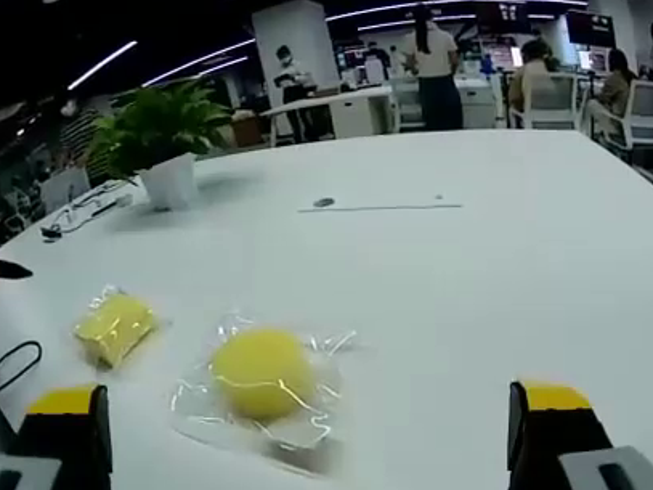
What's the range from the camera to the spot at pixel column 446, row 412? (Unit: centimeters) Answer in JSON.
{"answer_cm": 22.0}
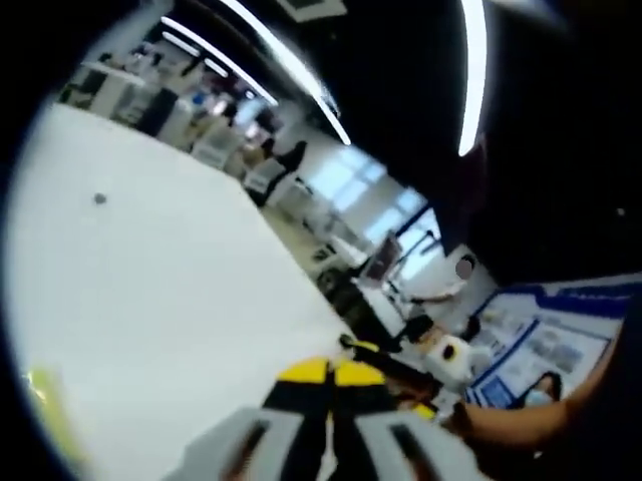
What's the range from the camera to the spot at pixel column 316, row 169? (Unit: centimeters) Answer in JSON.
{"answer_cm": 482.9}
